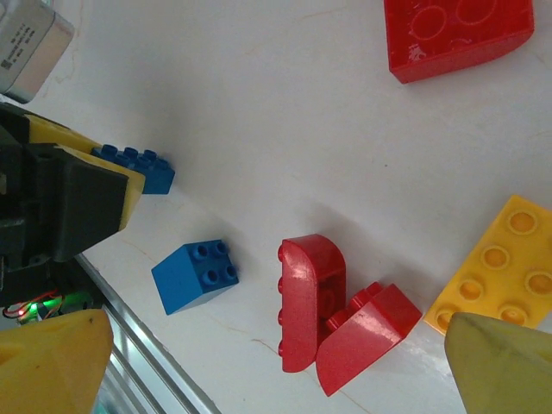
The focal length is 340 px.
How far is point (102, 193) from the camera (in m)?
0.180
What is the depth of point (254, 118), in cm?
20.7
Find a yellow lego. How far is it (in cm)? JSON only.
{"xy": [496, 276], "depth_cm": 12.9}
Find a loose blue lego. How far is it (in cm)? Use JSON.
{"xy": [197, 274], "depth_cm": 19.5}
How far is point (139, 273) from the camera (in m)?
0.280
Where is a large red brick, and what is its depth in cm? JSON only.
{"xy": [457, 34], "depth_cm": 12.5}
